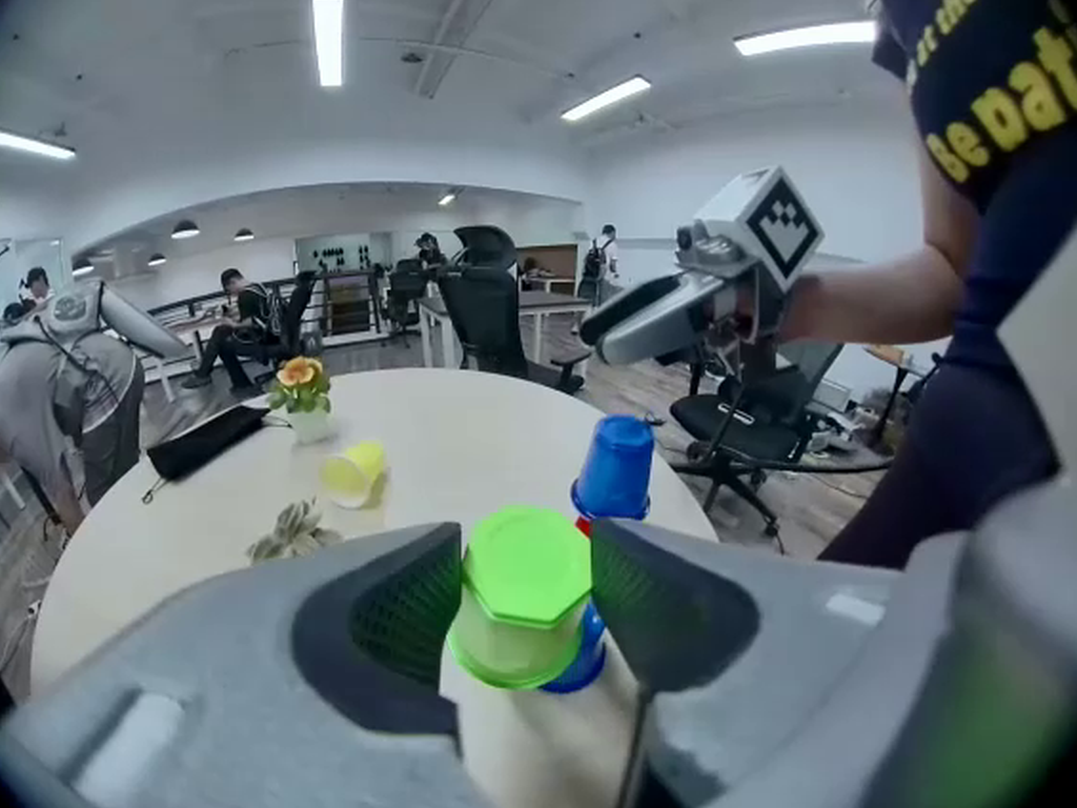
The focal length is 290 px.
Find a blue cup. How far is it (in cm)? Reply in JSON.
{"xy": [614, 481], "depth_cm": 21.2}
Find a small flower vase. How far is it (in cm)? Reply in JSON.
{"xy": [313, 425], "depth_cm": 41.6}
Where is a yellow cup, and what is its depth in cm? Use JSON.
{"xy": [351, 473], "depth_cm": 30.8}
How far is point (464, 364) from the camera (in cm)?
135.8
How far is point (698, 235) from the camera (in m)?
0.198
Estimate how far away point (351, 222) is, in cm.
372.6
